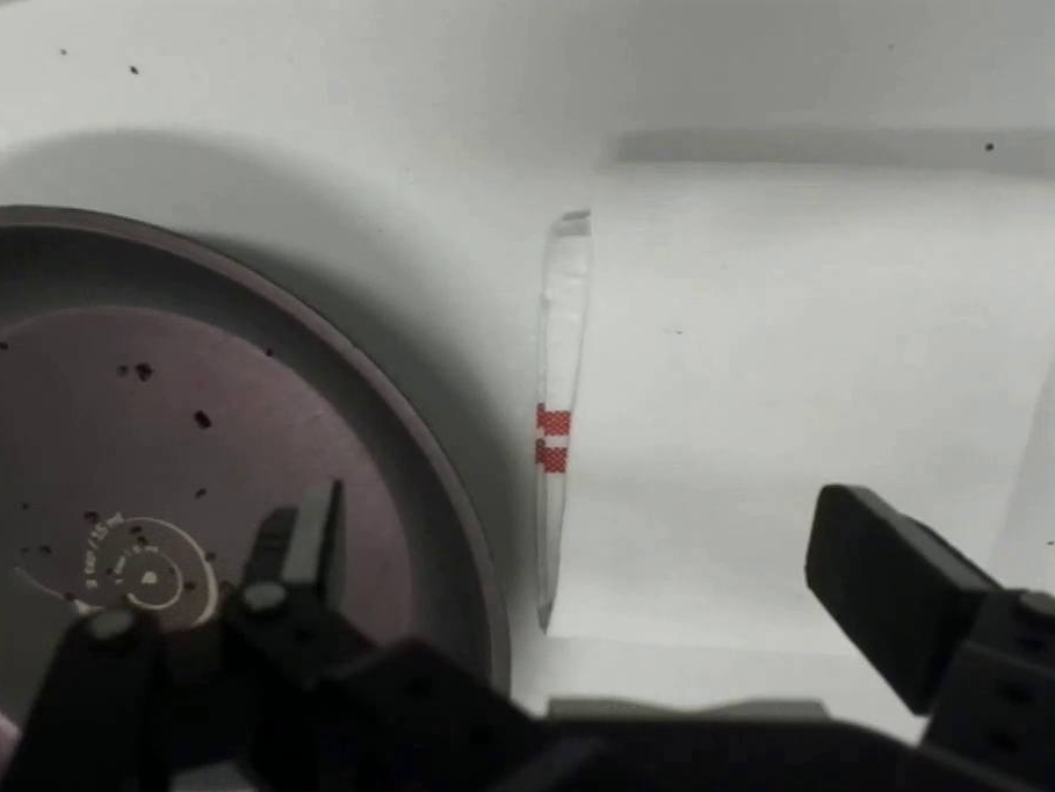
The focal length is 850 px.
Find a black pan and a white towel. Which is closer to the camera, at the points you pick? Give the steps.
Black pan: at (38, 398), depth ≈ 34.8 cm
White towel: at (817, 329), depth ≈ 28.1 cm
Depths: 28.1 < 34.8
Closer: white towel
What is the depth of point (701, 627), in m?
0.329
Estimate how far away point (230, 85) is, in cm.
29.9
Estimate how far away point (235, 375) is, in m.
0.328
